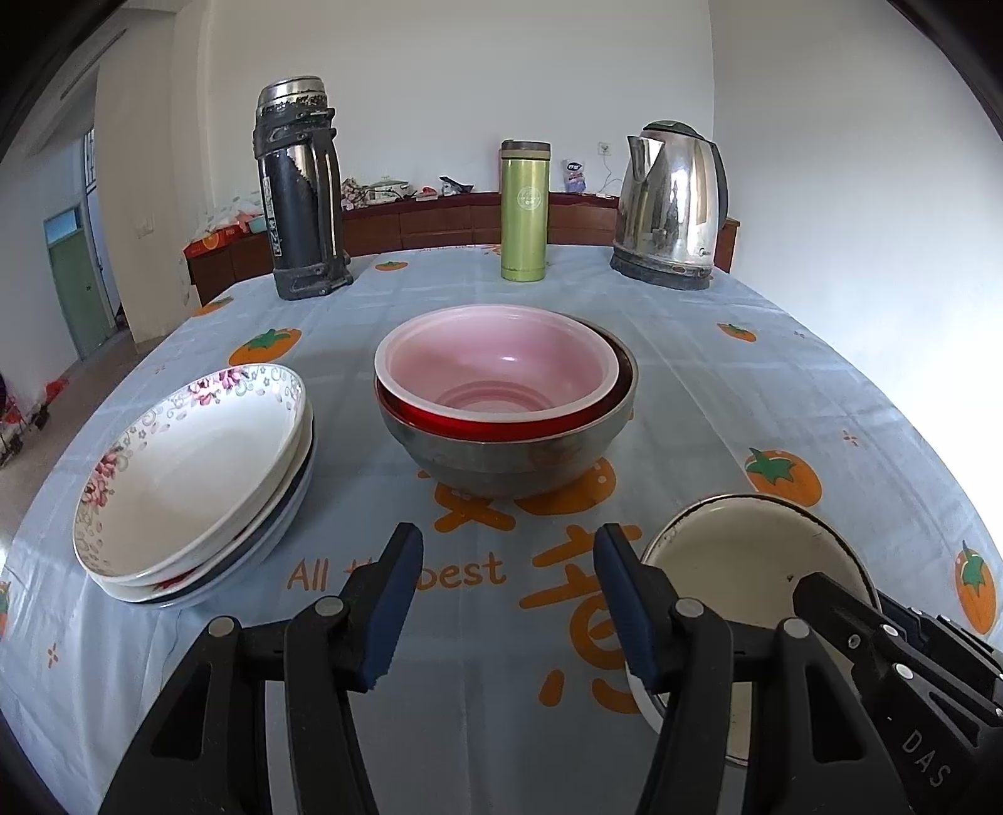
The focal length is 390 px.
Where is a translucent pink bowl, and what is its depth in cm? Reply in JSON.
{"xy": [468, 363], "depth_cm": 22.1}
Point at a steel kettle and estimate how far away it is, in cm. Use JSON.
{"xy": [674, 199], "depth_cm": 42.3}
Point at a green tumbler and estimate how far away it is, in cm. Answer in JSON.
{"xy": [524, 160], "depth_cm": 37.6}
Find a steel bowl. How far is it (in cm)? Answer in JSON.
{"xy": [538, 465], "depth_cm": 15.0}
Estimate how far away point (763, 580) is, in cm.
12.7
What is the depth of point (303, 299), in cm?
46.6
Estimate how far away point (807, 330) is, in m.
0.402
